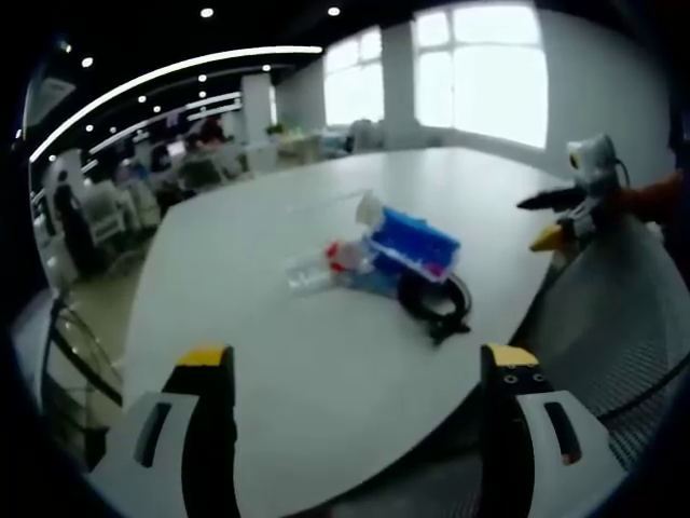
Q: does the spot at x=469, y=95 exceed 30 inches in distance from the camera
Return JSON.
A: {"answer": true}
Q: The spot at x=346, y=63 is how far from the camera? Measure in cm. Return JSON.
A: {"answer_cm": 315.5}
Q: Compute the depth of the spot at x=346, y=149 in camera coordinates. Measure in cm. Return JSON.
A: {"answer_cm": 268.5}
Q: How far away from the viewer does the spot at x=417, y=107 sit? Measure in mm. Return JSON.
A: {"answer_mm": 2537}
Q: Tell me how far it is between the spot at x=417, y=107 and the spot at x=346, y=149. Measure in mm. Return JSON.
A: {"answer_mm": 1153}
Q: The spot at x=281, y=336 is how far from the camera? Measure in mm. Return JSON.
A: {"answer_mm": 274}
